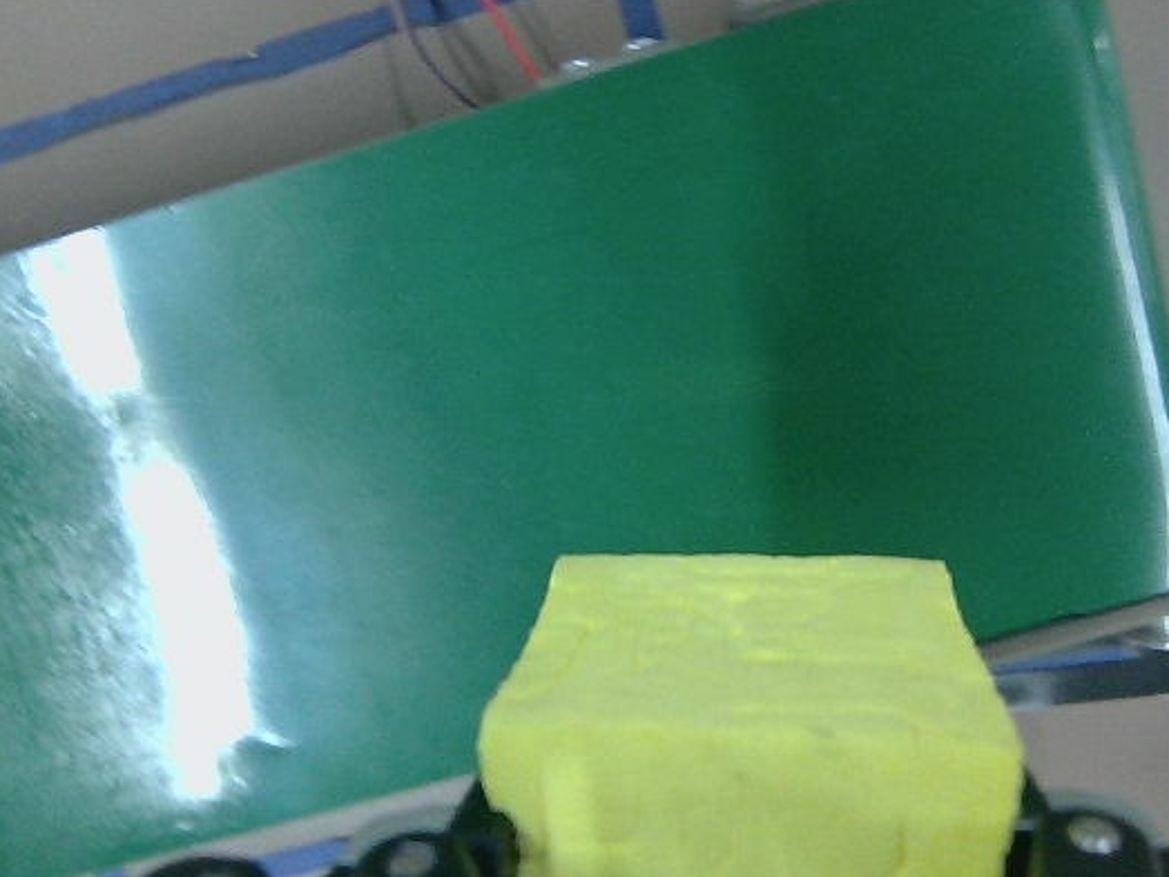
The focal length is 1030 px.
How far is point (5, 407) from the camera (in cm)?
23.9
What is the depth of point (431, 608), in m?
0.245
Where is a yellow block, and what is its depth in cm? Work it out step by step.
Location: (710, 726)
Opposite edges: (482, 727), (1011, 727)
Apparent span = 1011 - 482 = 529 px
Actual span ≈ 6.1 cm
Depth = focal length × actual span / apparent span = 1030 × 6.1 / 529 = 11.9 cm
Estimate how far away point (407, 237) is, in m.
0.232
